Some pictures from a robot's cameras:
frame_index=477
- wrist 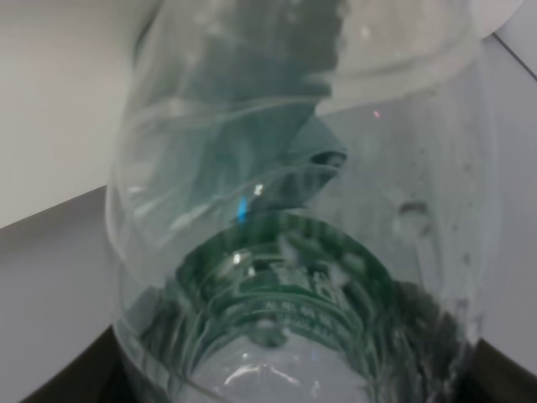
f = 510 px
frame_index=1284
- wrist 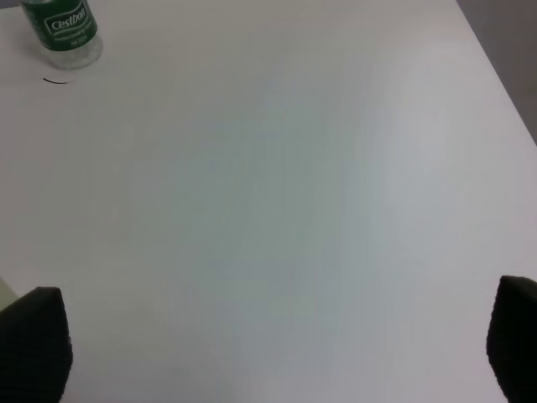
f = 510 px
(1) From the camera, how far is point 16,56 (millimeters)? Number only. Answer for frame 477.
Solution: 210
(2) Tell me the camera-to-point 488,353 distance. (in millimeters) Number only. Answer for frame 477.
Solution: 92
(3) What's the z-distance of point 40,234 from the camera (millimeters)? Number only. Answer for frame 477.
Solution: 341
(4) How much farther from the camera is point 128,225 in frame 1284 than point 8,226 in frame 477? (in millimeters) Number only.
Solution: 50
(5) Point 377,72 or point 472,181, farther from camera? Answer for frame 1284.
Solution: point 377,72
